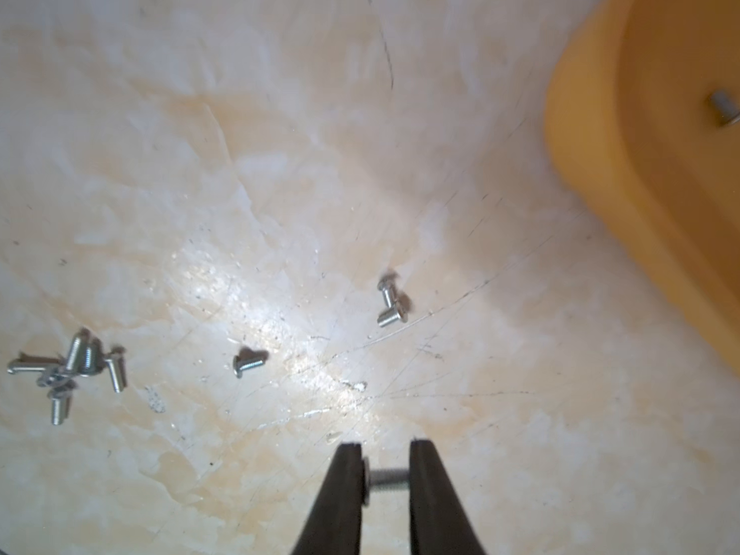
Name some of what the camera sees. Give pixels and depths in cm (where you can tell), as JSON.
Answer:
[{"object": "storage box", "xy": [584, 154]}, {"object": "desktop", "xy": [209, 138], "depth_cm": 16.5}, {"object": "screw", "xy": [387, 479]}, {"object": "loose screws", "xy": [69, 367], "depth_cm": 19.4}]

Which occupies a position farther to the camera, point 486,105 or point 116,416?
point 116,416

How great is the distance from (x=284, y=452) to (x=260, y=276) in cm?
10.2

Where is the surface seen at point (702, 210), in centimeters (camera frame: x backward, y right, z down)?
(-16.1, 16.4, -3.1)

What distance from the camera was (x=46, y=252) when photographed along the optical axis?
0.592 ft

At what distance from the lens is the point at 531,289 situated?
177 millimetres

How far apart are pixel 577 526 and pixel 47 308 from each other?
0.335m

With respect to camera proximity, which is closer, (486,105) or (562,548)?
(486,105)

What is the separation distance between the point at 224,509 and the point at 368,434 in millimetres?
105

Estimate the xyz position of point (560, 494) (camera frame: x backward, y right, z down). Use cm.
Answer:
(-20.6, 11.9, 12.6)

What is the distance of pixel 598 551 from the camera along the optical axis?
0.215m

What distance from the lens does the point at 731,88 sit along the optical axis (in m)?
0.148

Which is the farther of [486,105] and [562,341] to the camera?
[562,341]

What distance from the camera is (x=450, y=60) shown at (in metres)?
0.154

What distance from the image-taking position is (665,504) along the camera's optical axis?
8.10 inches

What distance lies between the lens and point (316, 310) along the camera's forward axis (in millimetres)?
183

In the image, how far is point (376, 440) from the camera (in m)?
0.201

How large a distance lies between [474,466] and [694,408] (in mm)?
131
